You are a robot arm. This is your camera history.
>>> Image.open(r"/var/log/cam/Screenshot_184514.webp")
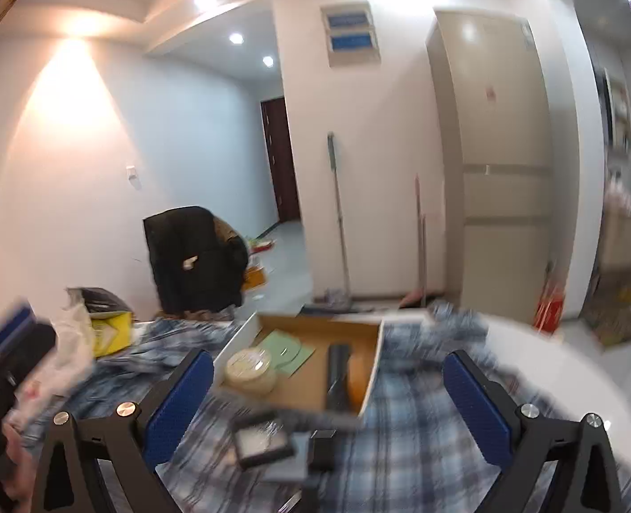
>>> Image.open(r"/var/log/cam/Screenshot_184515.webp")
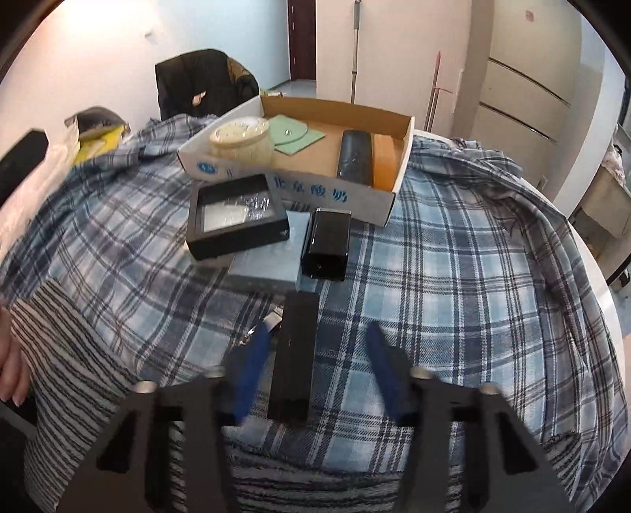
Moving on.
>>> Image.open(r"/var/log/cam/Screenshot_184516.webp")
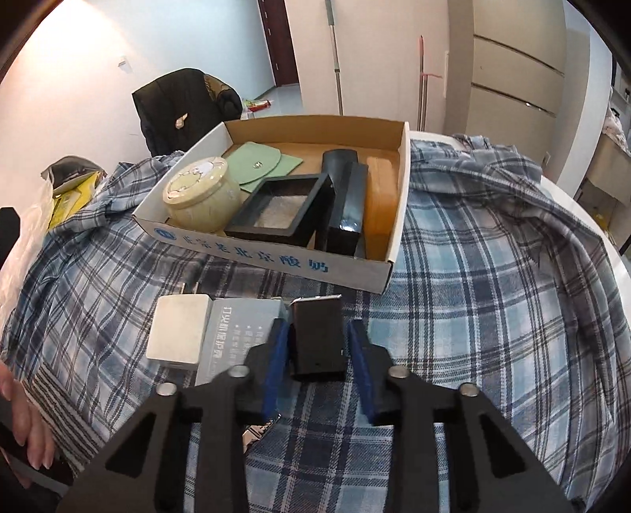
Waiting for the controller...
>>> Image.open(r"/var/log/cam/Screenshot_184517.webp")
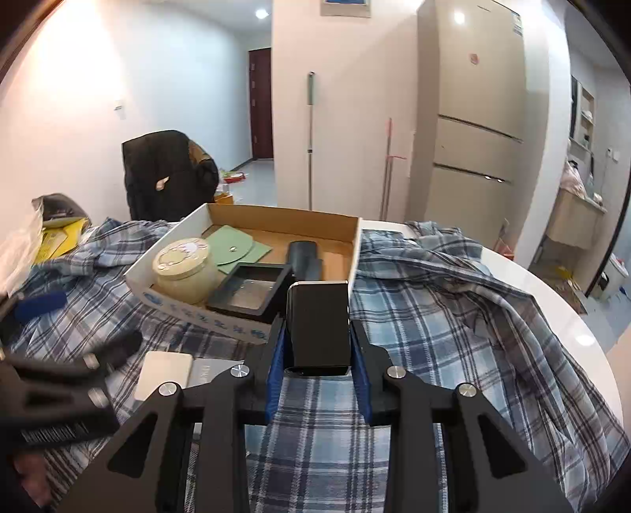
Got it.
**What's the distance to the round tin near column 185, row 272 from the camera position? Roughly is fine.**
0.21 m

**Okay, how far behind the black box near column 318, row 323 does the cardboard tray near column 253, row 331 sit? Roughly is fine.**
0.08 m

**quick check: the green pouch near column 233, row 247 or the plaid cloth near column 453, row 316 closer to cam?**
The plaid cloth

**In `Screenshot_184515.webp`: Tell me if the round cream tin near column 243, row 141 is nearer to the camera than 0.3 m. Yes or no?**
Yes

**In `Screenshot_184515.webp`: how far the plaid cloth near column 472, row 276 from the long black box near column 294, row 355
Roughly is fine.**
0.16 m

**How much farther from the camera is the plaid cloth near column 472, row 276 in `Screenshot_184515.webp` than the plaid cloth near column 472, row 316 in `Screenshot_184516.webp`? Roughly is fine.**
0.04 m

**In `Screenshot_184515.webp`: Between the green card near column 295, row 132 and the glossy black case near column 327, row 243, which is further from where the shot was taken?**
The green card

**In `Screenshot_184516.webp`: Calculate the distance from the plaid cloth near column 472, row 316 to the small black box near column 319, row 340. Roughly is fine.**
0.11 m

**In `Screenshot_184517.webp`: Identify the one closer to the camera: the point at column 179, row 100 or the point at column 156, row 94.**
The point at column 156, row 94

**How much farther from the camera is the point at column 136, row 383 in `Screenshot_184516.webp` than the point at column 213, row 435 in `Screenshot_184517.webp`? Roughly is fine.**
0.08 m

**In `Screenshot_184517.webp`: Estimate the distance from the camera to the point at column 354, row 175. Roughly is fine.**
1.55 m

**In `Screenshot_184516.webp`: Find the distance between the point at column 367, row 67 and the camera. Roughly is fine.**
1.07 m

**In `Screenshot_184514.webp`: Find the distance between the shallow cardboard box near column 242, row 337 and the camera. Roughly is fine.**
0.46 m

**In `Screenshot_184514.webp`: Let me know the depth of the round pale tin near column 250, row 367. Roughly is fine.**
0.36 m

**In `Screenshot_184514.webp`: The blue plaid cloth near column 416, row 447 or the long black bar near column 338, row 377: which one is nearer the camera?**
The blue plaid cloth

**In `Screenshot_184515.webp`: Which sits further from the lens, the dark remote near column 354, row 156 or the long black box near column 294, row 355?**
The dark remote

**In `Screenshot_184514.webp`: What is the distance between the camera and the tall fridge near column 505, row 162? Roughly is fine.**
0.98 m

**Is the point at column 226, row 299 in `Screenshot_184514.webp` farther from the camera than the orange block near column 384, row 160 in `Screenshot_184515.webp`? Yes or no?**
Yes

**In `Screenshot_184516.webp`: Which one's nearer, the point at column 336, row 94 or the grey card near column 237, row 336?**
The grey card near column 237, row 336

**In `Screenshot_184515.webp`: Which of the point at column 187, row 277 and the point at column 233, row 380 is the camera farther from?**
The point at column 187, row 277

